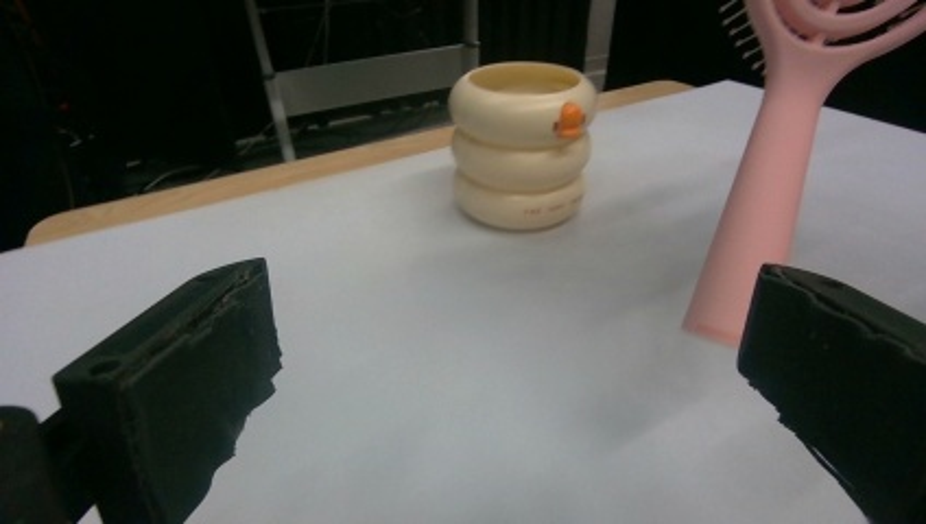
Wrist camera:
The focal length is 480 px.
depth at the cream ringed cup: 12.1 in.
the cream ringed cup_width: 3.7 in.
